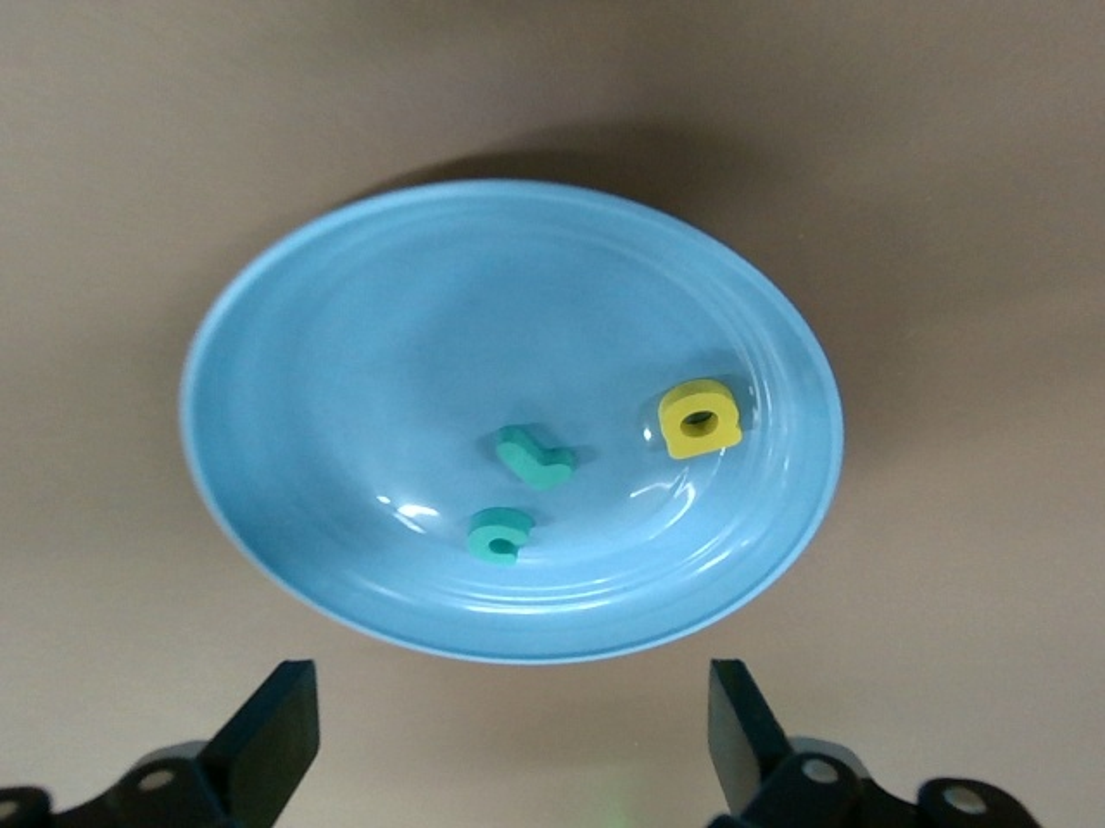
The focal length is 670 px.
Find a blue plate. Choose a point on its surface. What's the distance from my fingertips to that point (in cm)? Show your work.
Where the fingertips would meet: at (515, 674), depth ~ 16.4 cm
Blue plate: at (242, 449), depth ~ 20.5 cm
Ahead = object depth - fingertip depth = 20.5 - 16.4 = 4.1 cm
Right of the fingertips ~ -8.7 cm
Down from the fingertips ~ -5.4 cm
Total distance = sqrt(ahead**2 + right**2 + down**2) = sqrt(4.1**2 + (-8.7)**2 + (-5.4)**2) = 11.0 cm
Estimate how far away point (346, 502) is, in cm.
22.9
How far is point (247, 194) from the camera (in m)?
0.171
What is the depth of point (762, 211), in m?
0.175
